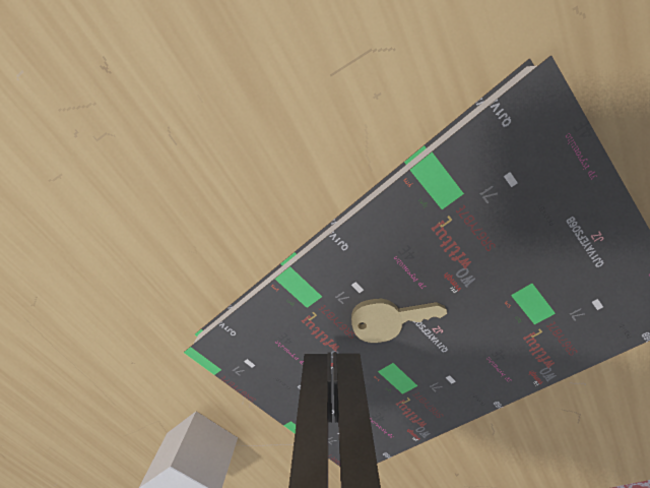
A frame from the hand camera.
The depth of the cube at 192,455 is 18.4 centimeters.
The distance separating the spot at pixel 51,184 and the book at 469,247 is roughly 17.8 centimeters.
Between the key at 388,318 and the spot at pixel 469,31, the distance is 10.9 centimeters.
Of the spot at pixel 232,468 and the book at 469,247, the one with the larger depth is the spot at pixel 232,468.
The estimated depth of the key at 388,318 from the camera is 14.0 centimeters.
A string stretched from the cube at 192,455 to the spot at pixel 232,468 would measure 5.8 centimeters.
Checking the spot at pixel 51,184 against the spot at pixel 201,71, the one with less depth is the spot at pixel 201,71.
